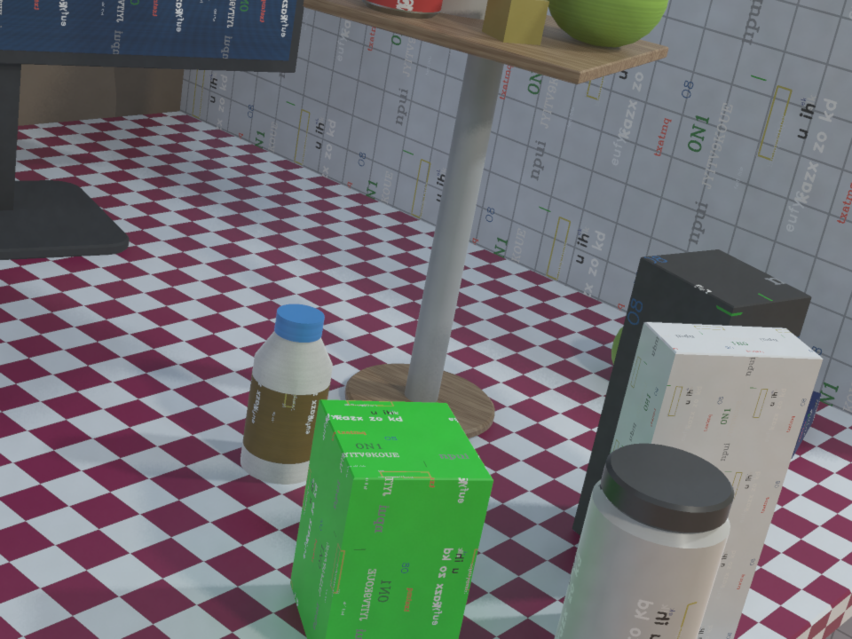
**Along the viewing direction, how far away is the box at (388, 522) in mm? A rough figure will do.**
649 mm

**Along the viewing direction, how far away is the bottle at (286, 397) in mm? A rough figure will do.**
822 mm

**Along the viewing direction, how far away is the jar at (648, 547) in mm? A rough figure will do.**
620 mm

